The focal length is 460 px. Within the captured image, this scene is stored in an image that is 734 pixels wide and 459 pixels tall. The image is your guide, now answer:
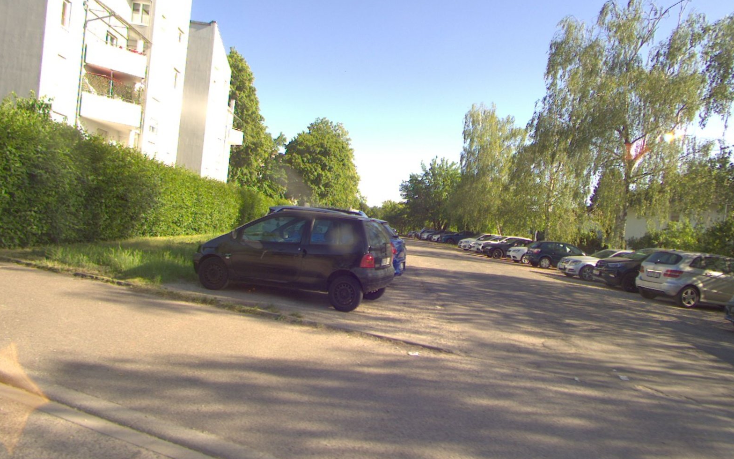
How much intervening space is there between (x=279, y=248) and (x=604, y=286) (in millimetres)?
13473

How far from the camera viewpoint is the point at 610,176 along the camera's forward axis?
79.3 feet

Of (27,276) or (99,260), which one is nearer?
(27,276)

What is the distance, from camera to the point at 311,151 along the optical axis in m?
66.5

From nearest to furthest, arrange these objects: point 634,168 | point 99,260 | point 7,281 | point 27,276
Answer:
point 7,281
point 27,276
point 99,260
point 634,168

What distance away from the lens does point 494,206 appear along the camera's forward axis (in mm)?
45025

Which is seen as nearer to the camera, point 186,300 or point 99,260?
point 186,300

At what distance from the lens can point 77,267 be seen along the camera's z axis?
27.8ft

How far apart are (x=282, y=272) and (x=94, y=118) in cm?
2388

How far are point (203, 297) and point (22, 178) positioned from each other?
16.4 feet

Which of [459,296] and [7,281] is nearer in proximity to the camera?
[7,281]

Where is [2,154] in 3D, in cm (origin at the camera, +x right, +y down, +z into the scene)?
(-700, -138, 944)

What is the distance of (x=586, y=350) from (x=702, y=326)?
4938 mm

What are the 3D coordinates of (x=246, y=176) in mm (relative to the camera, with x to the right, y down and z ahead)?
(-14512, -6103, 57556)

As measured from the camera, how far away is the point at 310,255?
7280 mm

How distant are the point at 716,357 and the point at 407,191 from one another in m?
66.7

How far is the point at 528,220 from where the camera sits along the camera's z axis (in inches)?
1369

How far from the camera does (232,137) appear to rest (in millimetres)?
46558

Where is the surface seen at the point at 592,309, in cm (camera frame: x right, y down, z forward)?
(486, 166, 961)

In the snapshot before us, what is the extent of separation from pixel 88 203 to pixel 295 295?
6.56 meters

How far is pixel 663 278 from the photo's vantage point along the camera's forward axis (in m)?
12.9

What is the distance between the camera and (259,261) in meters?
7.57

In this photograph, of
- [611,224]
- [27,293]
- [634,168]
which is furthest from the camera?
[611,224]
